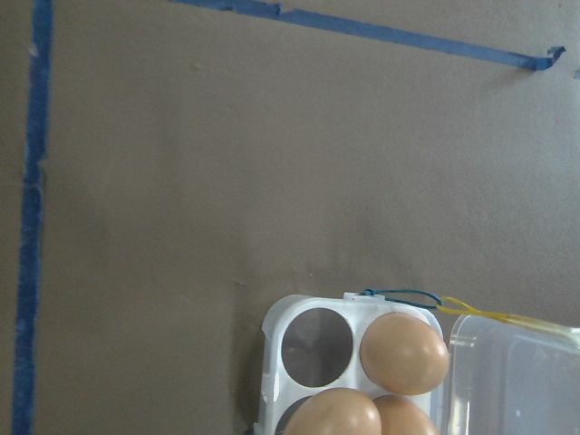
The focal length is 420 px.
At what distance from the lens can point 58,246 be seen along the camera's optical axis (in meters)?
0.22

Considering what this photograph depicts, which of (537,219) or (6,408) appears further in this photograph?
(537,219)

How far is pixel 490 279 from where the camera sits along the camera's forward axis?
30.2 cm

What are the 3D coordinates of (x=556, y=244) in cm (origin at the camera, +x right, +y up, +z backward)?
(20.5, -1.9, -32.3)

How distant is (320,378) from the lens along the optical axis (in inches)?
9.01

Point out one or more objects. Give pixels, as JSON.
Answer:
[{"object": "yellow string", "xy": [489, 313]}]

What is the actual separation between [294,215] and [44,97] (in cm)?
15.0

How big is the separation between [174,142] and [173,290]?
0.08 m

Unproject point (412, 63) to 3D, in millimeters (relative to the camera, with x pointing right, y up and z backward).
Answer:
(84, 108, -291)

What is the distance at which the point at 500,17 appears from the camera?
1.041 ft

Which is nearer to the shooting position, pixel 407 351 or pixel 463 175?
pixel 407 351

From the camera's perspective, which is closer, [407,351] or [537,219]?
[407,351]

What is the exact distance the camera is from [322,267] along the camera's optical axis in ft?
0.86

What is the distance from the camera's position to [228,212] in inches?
9.72

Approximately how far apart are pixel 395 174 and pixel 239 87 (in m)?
0.12

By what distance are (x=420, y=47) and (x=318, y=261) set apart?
0.17 m

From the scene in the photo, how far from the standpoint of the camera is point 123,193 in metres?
0.23

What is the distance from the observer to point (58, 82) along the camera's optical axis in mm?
223
